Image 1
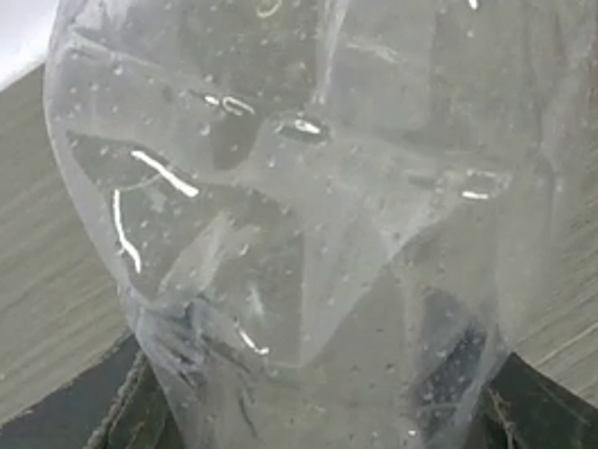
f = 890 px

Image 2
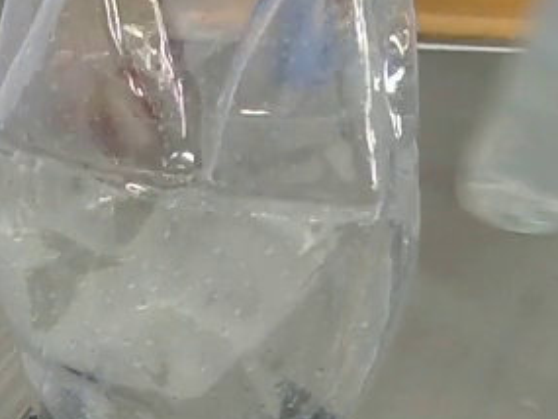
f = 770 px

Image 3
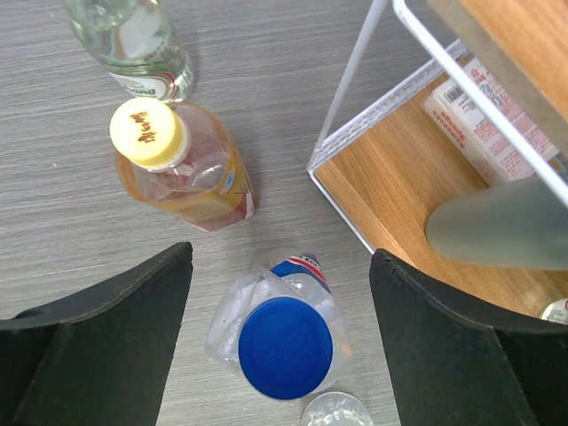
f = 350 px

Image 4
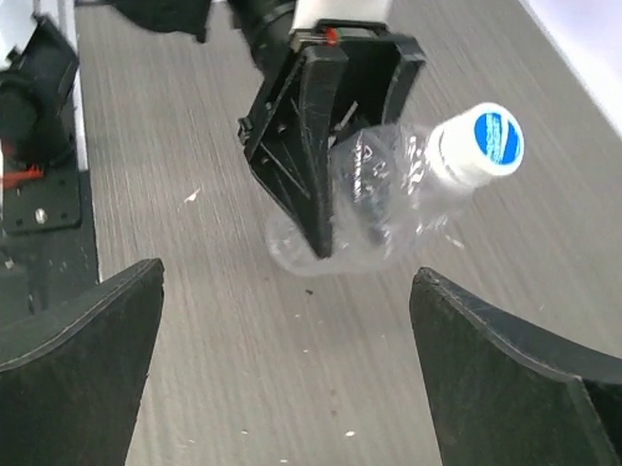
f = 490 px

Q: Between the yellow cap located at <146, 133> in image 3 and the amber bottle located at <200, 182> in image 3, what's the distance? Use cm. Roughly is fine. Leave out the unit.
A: 4
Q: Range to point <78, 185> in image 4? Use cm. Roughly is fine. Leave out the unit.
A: 48
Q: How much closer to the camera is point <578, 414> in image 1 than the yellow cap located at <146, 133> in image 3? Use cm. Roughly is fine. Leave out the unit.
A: 6
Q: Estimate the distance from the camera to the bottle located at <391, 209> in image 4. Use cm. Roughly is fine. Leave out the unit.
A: 24
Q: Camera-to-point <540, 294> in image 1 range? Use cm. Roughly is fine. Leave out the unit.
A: 33
